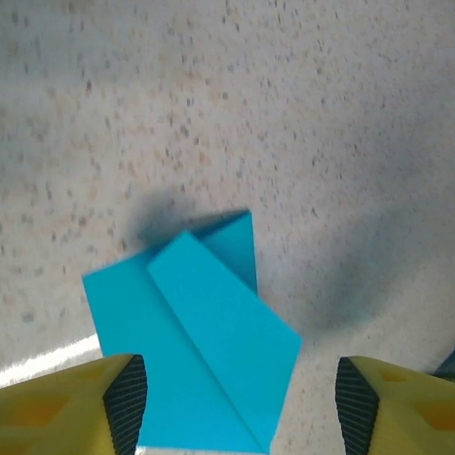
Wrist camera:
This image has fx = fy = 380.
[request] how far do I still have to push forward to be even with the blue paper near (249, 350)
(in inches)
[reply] 3.1 in
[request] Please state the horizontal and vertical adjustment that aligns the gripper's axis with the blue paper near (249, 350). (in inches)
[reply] 0.2 in right and 2.8 in down
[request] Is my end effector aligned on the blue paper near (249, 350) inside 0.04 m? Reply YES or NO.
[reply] NO
